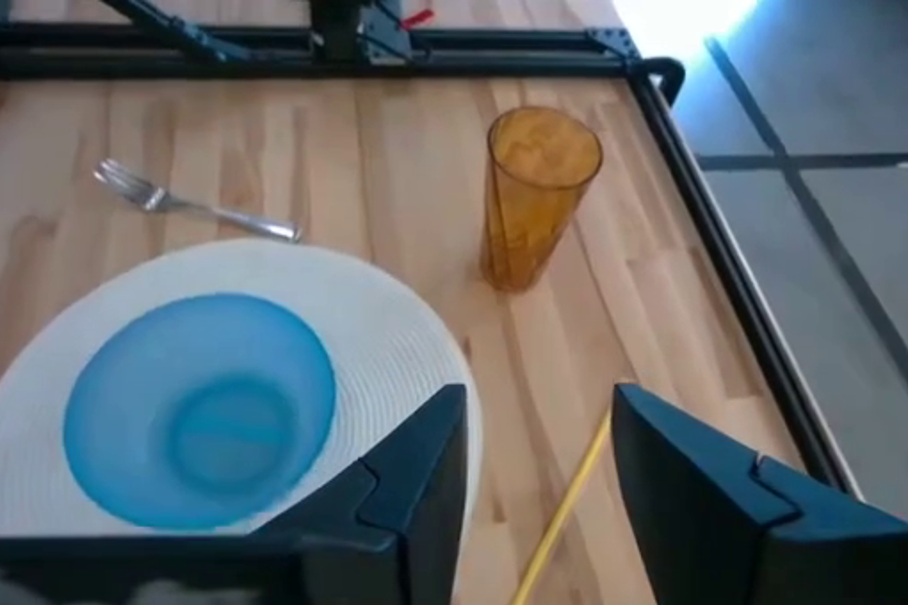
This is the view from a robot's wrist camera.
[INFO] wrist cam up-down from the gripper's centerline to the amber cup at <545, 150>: up 1.6 centimetres
